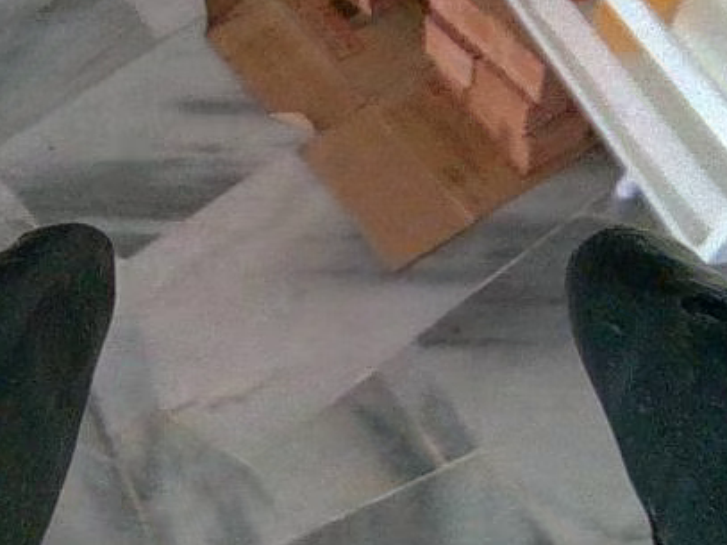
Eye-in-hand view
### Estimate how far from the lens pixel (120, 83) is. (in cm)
About 106.3 centimetres

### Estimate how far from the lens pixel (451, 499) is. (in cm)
About 77.4 centimetres

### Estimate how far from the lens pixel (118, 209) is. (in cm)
About 96.2 centimetres

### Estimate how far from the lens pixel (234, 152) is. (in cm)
About 98.1 centimetres

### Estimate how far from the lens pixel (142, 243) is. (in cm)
About 93.4 centimetres

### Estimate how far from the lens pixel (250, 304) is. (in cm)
About 88.4 centimetres

